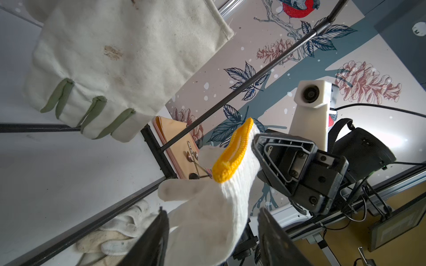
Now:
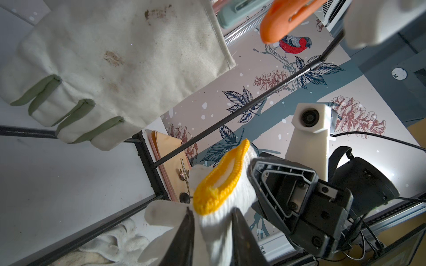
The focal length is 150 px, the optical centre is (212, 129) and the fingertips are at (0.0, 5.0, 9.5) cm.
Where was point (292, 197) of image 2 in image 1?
[293, 165]
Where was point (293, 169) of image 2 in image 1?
[293, 142]
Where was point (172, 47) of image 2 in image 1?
[164, 28]
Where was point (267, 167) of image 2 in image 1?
[269, 141]
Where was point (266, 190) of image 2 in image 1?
[269, 160]
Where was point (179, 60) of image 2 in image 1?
[174, 41]
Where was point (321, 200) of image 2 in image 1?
[320, 167]
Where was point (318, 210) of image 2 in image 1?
[316, 175]
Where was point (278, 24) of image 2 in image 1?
out of view
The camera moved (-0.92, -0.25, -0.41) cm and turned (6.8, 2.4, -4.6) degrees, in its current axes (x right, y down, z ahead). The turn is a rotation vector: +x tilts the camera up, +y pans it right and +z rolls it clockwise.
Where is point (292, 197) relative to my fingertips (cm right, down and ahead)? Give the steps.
In image 1: (293, 165)
Lens distortion: small
Corrected for the turn = (293, 165) rotated by (-6.8, -2.4, 4.6) degrees = (284, 190)
Shift in x = 284 − 292 = -8 px, too small to triangulate
Depth by eye ≈ 15.3 cm
Right of the camera ≈ 8.2 cm
Down from the camera ≈ 6.5 cm
From the fingertips = (right, down, depth) − fingertips = (8.2, 6.5, 15.3) − (0.0, 5.0, 9.5) = (8.2, 1.5, 5.8) cm
Would closing now pinch that exact spot? no
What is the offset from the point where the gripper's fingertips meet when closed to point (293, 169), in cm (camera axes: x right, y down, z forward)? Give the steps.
In image 1: (293, 142)
Lens distortion: small
Corrected for the turn = (293, 142) rotated by (-6.8, -2.4, 4.6) degrees = (285, 166)
Shift in x = 285 − 293 = -8 px, too small to triangulate
Depth by eye ≈ 14.7 cm
Right of the camera ≈ 8.0 cm
Down from the camera ≈ 3.7 cm
From the fingertips = (right, down, depth) − fingertips = (8.0, 3.7, 14.7) − (0.0, 5.0, 9.5) = (8.0, -1.3, 5.2) cm
Would closing now pinch that exact spot? no
